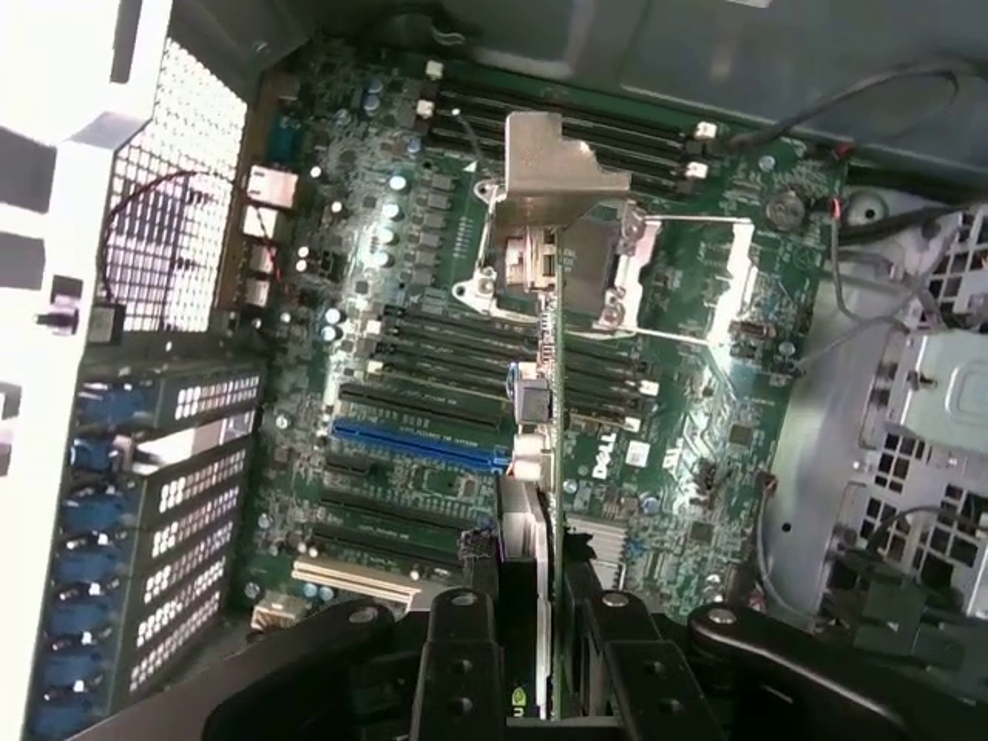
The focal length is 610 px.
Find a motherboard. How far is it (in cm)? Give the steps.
Location: (395, 323)
Opposite edges: (258, 315), (788, 403)
Size in pixels = sqrt((788 - 258)**2 + (403 - 315)**2) = 537 px
True size ~ 29.6 cm
Depth = focal length * true size / size in pixels = 610 * 29.6 / 537 = 33.6 cm
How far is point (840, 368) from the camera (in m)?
0.345
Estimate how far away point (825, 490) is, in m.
0.351
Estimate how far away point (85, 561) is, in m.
0.222
